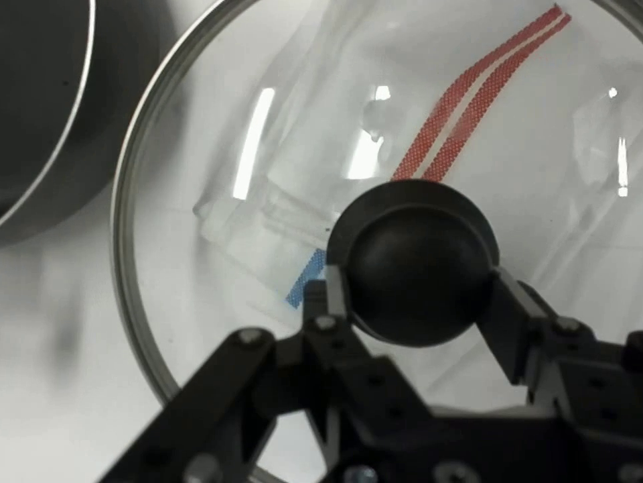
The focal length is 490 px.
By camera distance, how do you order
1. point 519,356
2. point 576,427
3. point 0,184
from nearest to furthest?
point 576,427
point 519,356
point 0,184

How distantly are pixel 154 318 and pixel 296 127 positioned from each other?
162mm

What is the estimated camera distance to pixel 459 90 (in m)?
0.259

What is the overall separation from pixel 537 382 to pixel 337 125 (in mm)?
164

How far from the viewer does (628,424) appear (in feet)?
0.281

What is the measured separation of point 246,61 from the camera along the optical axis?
293 mm

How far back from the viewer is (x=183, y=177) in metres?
0.307

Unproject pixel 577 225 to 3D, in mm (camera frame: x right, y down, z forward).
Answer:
(153, -9, 293)

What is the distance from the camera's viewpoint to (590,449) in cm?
7.8

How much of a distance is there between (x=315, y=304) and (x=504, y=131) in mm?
184

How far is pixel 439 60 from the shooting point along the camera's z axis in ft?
0.816

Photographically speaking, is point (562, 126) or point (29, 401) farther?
point (29, 401)

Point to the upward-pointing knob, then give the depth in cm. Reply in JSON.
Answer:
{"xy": [421, 261], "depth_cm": 15.6}

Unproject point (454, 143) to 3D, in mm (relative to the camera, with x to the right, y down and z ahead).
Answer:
(73, -54, 269)

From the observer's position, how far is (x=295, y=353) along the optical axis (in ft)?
0.399

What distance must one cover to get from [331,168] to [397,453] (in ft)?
0.639

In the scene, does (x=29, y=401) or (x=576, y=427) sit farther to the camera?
(x=29, y=401)

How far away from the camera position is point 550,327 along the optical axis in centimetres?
12.6
